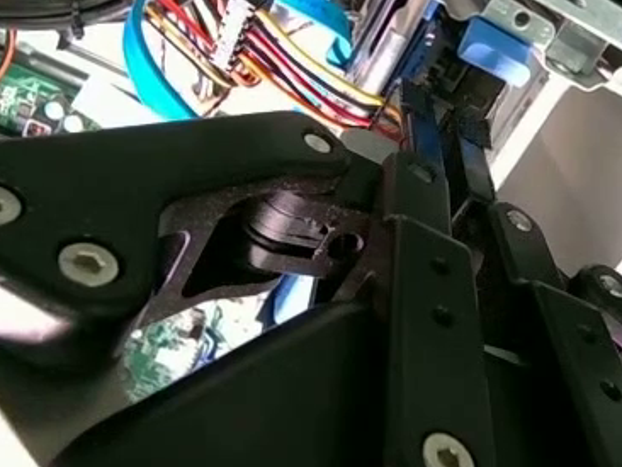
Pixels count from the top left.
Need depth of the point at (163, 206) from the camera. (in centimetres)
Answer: Looks like 8.5 cm.
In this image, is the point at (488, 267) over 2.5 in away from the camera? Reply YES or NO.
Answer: YES
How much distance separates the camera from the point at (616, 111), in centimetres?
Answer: I'd say 23.5 cm.
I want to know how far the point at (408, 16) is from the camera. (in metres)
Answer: 0.169 m or so.
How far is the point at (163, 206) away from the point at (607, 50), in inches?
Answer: That's roughly 4.6 in.
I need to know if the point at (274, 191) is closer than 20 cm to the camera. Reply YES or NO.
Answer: YES
